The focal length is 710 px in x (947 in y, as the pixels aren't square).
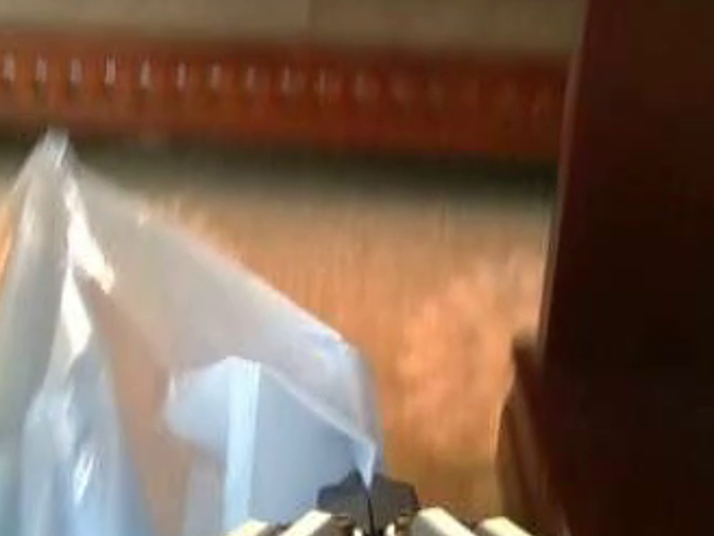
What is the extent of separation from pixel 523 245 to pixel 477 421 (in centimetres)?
28.4

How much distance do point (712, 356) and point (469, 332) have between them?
0.226 m

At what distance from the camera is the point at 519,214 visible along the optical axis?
84.2 cm

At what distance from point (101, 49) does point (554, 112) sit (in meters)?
0.497

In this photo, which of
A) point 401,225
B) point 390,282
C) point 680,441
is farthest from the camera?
point 401,225

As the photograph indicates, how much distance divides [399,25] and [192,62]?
225mm

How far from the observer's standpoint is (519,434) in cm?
43.3

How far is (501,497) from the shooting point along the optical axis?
18.83 inches

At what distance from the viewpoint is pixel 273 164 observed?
0.912m

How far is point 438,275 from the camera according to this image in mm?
717

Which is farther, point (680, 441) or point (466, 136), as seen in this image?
point (466, 136)

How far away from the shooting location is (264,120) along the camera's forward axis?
2.544ft

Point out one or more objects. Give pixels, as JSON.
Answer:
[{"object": "bag", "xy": [99, 454]}]

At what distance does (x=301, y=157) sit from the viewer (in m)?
0.934

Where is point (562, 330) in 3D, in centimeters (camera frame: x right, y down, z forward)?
(12.8, 2.9, 45.0)

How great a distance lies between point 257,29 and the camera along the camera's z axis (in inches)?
29.93

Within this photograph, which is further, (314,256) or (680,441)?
(314,256)

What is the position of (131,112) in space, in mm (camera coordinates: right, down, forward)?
(-251, -130, 771)
